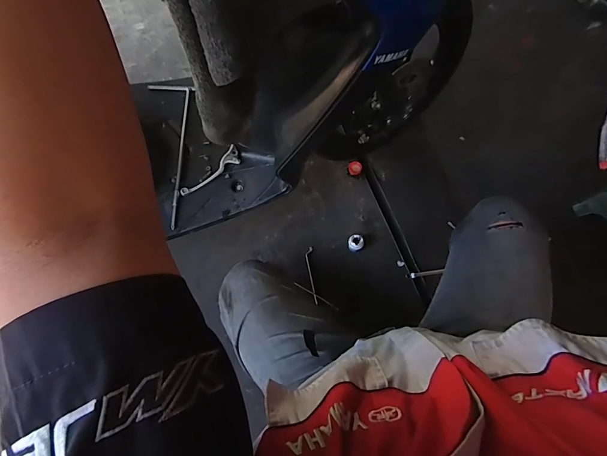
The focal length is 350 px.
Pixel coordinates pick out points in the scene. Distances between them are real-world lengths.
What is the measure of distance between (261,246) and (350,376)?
790mm

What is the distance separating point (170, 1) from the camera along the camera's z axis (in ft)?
1.028

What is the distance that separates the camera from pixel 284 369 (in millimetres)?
634

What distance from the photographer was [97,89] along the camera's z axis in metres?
0.169

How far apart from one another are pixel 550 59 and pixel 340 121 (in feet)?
3.003

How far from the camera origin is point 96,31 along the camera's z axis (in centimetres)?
17.1

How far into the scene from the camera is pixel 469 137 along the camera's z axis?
1137 mm

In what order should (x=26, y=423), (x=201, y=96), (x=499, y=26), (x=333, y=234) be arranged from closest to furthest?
(x=26, y=423)
(x=201, y=96)
(x=333, y=234)
(x=499, y=26)

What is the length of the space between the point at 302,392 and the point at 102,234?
0.731 feet

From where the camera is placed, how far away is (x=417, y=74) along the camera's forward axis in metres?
0.851

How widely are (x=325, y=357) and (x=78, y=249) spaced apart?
0.545 meters

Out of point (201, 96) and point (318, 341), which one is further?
point (318, 341)

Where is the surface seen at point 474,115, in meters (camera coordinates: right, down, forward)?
(0.546, -0.360, 1.129)

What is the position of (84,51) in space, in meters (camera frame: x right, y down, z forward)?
(-0.101, -0.082, 0.163)

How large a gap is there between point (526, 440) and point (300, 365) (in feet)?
1.526

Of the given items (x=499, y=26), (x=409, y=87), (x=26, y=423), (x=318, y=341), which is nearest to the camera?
(x=26, y=423)

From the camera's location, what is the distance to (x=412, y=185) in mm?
1074

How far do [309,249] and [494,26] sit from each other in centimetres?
107.2

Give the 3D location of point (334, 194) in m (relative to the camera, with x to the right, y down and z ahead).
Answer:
(0.094, -0.100, 1.056)

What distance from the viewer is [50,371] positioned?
0.467 feet

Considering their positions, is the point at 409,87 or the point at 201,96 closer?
the point at 201,96

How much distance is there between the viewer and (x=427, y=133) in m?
1.162
